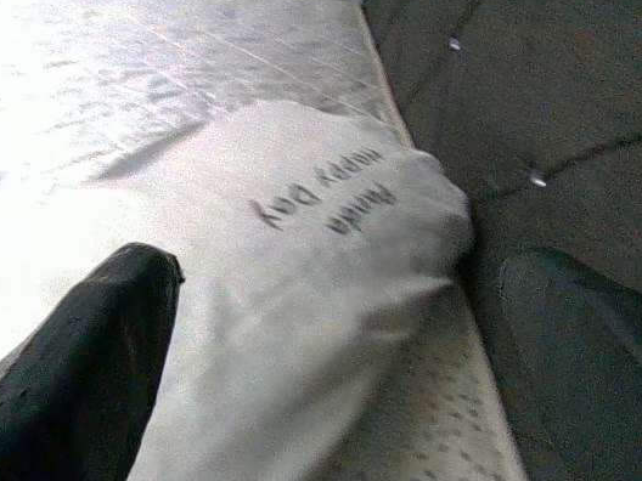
Depth comparison of pixel (164, 89) and pixel (604, 216): the farther is pixel (164, 89).
Between pixel (437, 58) and pixel (265, 157), the one that comes first in depth is pixel (265, 157).
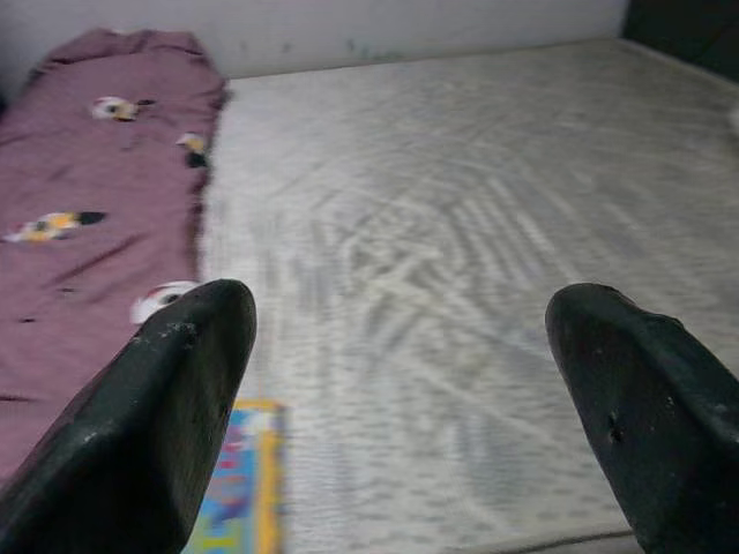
Depth comparison of pixel (344, 491) and pixel (177, 211): the farther is pixel (177, 211).
Between pixel (84, 247) and pixel (582, 111), the one that comes first in depth is pixel (84, 247).
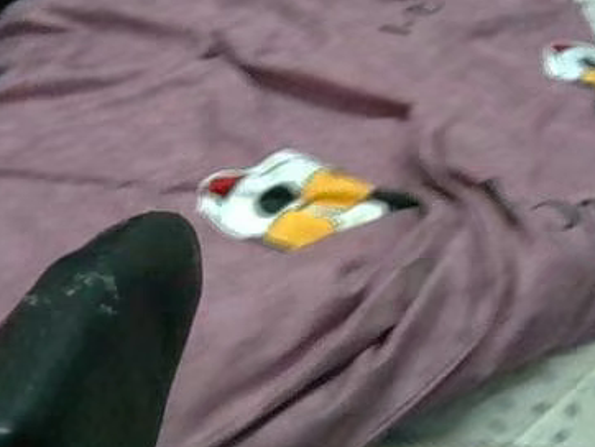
Depth comparison of pixel (78, 158) and pixel (566, 290): the farther is pixel (78, 158).
Between pixel (124, 130) and pixel (286, 268), the one that comes first in depth is pixel (286, 268).
